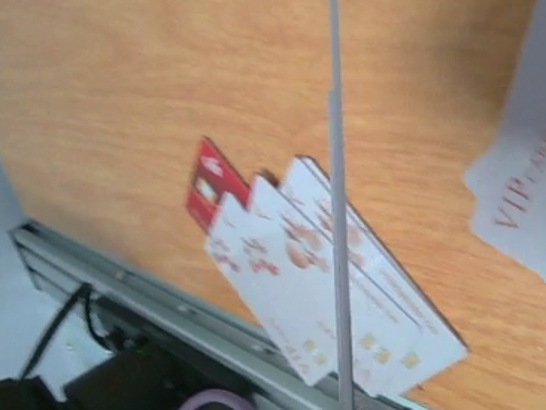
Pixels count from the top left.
(1) Estimate how far from the lens point [124, 380] is. Reply in plain English.
Solution: The distance from the camera to point [124, 380] is 14.6 in.
(2) What's the depth of point [108, 406] in this frame? Reply in plain English.
Solution: From the lens, point [108, 406] is about 14.1 in away.
(3) Looking at this photo, what's the depth of point [519, 57]? Reply in plain English.
Solution: The camera is separated from point [519, 57] by 5.0 in.
(4) Which is farther out, point [76, 237] or point [370, 242]? Reply in plain English.
Solution: Between point [76, 237] and point [370, 242], the object deeper in the scene is point [76, 237].
